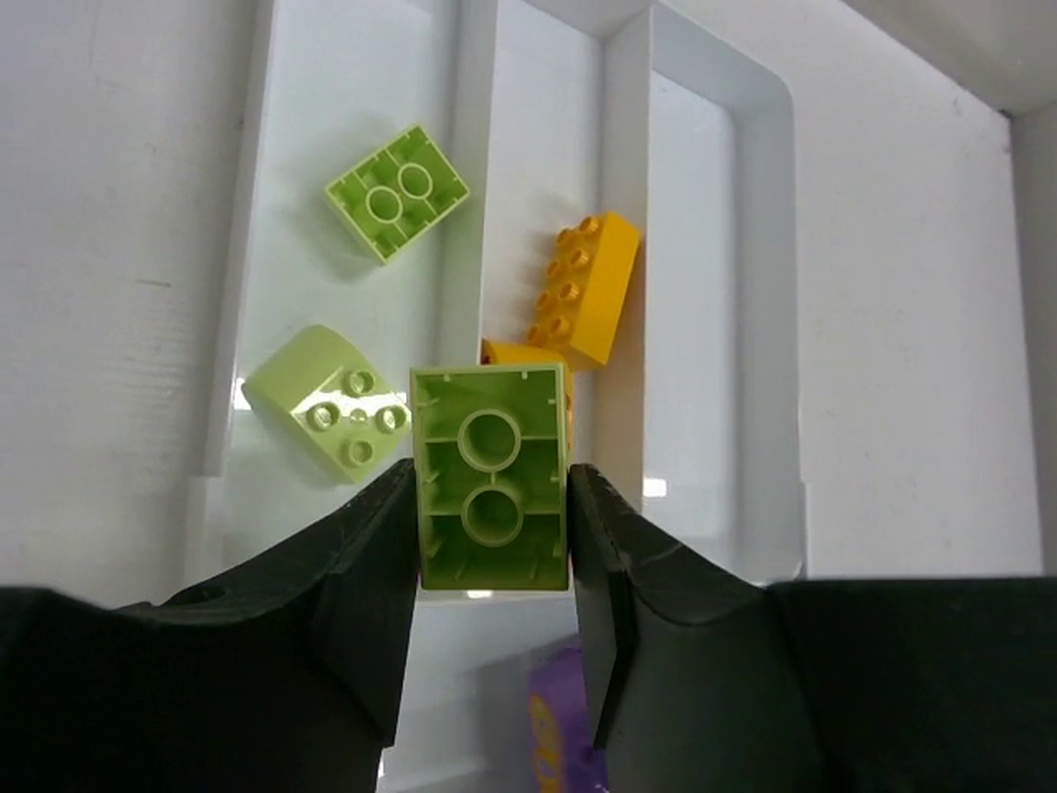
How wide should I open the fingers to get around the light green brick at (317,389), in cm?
Around 3.5 centimetres.

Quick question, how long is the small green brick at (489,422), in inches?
Around 1.9 inches.

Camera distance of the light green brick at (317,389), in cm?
Around 20.6 centimetres.

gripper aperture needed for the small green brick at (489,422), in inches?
Around 1.2 inches.

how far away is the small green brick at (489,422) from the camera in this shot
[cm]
Around 13.7 centimetres.

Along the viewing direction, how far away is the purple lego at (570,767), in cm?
Around 26.2 centimetres.

